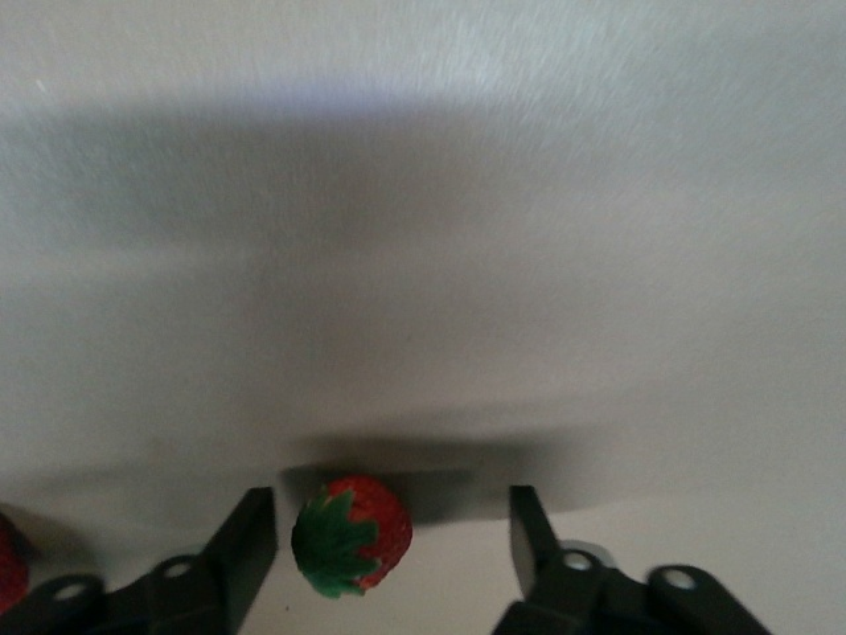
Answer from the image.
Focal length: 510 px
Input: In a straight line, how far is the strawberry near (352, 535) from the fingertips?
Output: I estimate 32mm.
